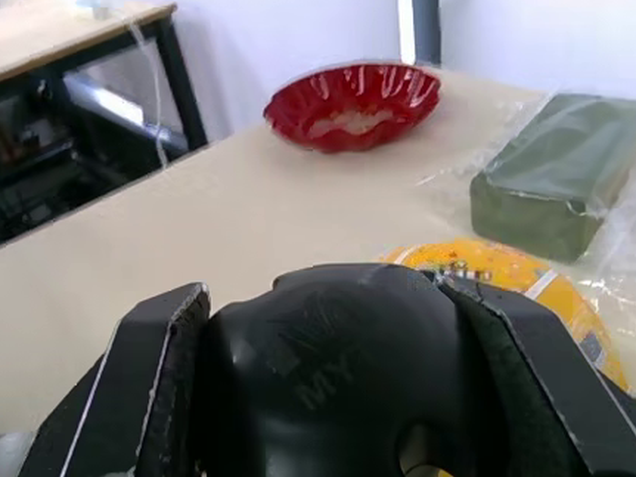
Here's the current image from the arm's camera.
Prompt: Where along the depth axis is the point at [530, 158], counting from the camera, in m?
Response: About 0.58 metres.

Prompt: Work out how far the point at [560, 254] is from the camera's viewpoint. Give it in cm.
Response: I'd estimate 54 centimetres.

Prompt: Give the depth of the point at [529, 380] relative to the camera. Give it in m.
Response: 0.07 metres from the camera.

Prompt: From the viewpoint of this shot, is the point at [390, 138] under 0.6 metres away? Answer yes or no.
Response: no

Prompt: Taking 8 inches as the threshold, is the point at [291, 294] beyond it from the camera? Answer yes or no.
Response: no

